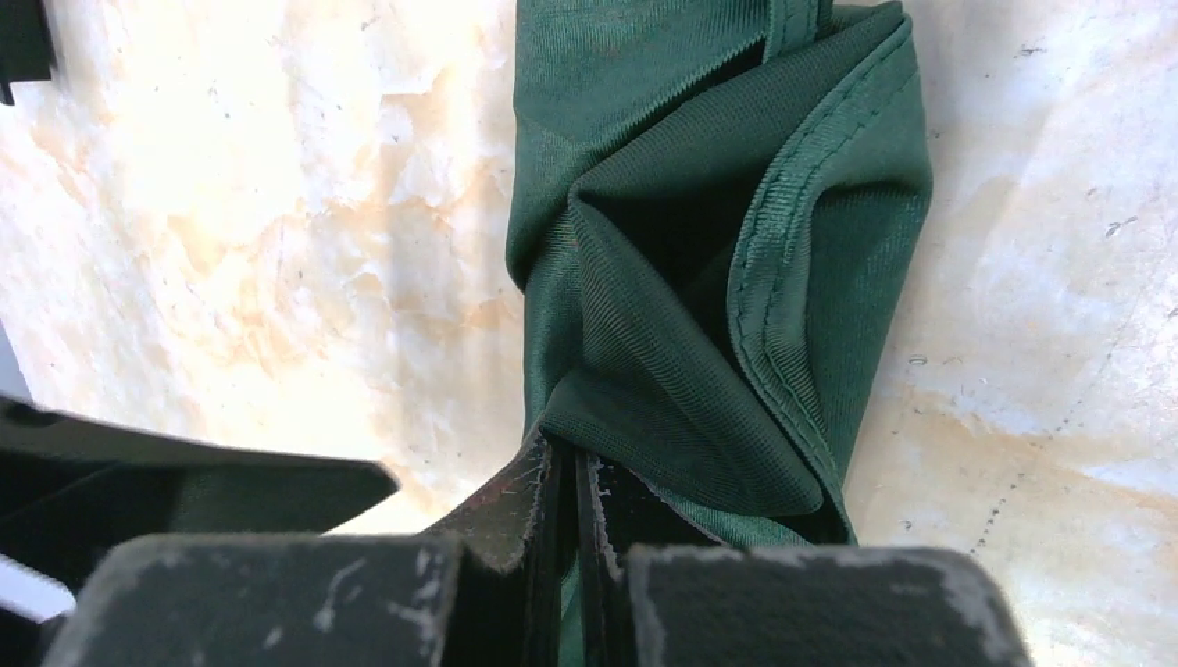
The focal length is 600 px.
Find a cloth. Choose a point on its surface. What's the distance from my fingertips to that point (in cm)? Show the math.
Where the fingertips would meet: at (573, 420), depth ≈ 14.9 cm
Cloth: at (725, 177), depth ≈ 10.9 cm
Forward = object depth - fingertip depth = 10.9 - 14.9 = -4.0 cm
Right of the fingertips ≈ 2.9 cm
Down from the fingertips ≈ -4.9 cm
Straight-line distance = √(forward² + right² + down²) = √((-4.0)² + 2.9² + (-4.9)²) = 7.0 cm
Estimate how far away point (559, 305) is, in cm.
13.6
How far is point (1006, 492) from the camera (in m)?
0.11
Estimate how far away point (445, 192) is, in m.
0.16
